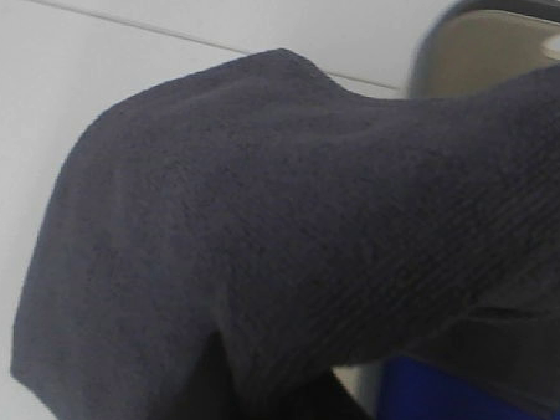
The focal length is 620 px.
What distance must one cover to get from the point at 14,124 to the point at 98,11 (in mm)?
126

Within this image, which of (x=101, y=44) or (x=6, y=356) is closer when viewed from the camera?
(x=6, y=356)

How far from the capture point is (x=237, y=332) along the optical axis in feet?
0.320

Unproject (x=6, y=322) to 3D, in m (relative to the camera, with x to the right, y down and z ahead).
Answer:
(-0.206, 0.085, 0.461)

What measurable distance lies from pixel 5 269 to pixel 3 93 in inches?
5.85

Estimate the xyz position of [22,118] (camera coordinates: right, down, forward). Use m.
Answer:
(-0.212, -0.075, 0.507)

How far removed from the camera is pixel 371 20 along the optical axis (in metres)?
0.580

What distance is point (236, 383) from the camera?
9.5 cm

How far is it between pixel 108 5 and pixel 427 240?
20.51 inches

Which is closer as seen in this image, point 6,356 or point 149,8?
point 6,356

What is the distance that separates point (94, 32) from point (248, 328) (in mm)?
499

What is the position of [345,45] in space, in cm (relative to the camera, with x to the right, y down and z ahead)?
(5.9, -15.0, 57.1)

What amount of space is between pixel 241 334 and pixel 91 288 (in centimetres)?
5.0

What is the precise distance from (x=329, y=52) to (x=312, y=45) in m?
0.017

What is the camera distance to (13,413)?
44.5 centimetres

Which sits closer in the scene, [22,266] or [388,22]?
[22,266]

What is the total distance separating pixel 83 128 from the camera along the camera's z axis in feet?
1.684

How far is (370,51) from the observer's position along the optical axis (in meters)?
0.573

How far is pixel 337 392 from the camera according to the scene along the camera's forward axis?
0.303 ft

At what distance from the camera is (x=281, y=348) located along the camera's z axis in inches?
3.69

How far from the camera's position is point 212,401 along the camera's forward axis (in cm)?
8.9
